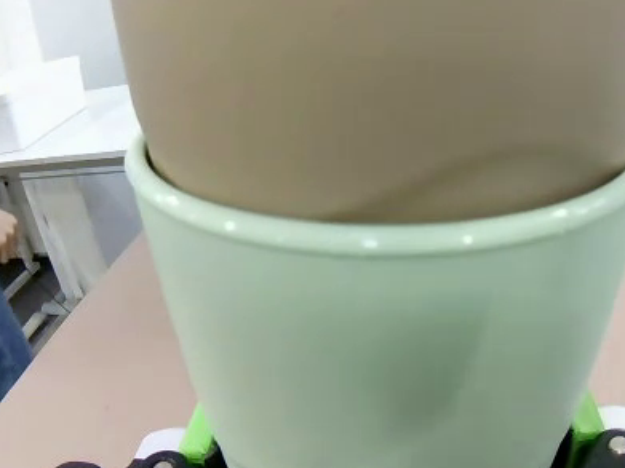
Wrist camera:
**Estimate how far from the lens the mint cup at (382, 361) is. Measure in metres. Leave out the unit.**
0.066

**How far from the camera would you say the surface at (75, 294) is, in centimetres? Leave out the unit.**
237.6

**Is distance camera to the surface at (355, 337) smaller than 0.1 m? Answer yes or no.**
Yes

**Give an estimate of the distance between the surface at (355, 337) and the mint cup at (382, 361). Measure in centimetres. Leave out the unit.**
0.5

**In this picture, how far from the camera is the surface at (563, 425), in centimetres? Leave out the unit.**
8.7

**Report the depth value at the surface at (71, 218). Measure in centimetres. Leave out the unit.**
215.2

